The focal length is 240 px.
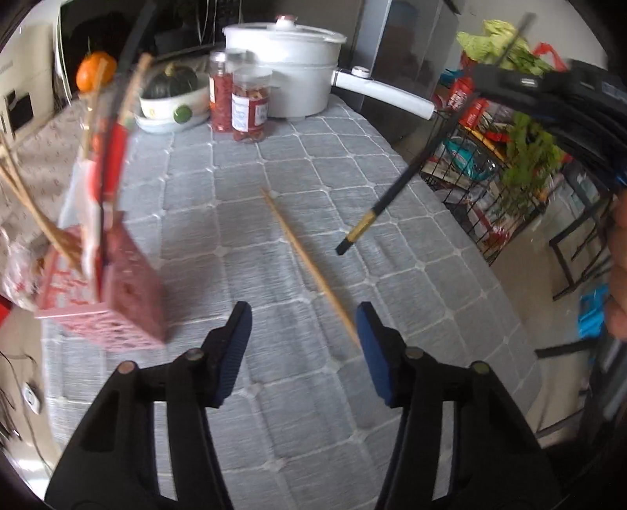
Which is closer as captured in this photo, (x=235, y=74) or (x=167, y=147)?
(x=235, y=74)

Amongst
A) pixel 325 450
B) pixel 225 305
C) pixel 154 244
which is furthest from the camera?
pixel 154 244

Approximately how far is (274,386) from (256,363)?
2.5 centimetres

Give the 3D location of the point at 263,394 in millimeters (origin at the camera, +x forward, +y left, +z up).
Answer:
(169, 33, -120)

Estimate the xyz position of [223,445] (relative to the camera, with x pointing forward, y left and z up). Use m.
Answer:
(0.137, 0.064, -0.159)

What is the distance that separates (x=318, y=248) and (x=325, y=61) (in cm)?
32.7

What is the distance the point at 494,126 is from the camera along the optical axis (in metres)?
0.292

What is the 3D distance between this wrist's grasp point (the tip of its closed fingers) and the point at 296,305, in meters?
0.092

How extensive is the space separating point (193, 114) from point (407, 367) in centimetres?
43.4

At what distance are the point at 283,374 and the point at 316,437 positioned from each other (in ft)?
0.208

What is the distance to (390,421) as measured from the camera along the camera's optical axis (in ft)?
0.526

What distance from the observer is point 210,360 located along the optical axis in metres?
0.073

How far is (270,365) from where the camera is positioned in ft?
0.607

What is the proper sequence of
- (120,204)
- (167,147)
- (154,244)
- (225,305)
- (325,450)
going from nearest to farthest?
1. (325,450)
2. (225,305)
3. (154,244)
4. (120,204)
5. (167,147)

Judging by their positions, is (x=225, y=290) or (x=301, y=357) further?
(x=225, y=290)

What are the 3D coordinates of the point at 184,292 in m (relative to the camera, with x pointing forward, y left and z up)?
(0.211, 0.116, -0.043)

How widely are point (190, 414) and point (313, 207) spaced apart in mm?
268

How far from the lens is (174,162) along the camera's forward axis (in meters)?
0.310

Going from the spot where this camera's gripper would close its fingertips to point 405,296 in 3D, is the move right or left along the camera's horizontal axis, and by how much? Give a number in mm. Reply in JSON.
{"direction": "right", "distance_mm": 109}

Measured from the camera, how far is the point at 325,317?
0.712 ft

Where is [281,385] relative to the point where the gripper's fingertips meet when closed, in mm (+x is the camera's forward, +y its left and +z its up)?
(45, 18, -79)

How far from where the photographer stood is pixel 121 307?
4.42 inches

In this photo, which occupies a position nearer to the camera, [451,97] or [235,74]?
[235,74]

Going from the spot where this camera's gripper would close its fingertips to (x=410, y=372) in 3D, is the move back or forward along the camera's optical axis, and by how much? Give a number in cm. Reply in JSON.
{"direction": "back", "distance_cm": 6.3}

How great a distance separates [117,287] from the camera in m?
0.113

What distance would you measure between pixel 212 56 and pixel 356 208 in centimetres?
31.7

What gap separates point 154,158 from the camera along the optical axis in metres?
0.312
